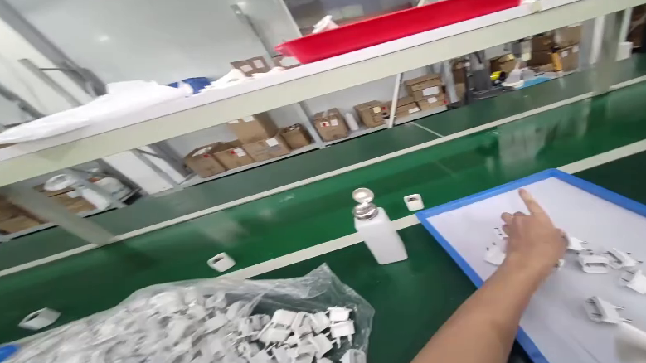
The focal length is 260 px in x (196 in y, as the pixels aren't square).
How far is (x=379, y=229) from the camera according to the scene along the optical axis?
44.4 cm

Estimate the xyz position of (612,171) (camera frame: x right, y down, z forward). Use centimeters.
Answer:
(89.6, -3.8, 63.6)

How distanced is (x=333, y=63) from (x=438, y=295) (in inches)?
20.96

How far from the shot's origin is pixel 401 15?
367 mm

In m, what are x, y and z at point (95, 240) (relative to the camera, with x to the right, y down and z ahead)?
(-0.805, 0.281, 1.158)

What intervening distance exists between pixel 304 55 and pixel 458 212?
1.560ft

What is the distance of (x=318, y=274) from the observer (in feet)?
1.309

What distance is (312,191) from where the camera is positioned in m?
0.939

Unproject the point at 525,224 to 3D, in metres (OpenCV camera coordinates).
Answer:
(0.294, 0.085, 0.329)

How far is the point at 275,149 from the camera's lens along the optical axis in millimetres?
3264

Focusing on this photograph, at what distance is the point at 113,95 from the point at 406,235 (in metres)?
0.585

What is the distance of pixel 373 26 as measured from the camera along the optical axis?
375mm

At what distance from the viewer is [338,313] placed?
427 mm

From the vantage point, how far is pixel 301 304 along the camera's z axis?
475 mm

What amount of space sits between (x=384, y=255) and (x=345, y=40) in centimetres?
47.5

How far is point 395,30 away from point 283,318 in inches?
24.82

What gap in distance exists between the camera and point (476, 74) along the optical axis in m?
1.302

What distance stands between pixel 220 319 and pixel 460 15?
2.484 feet
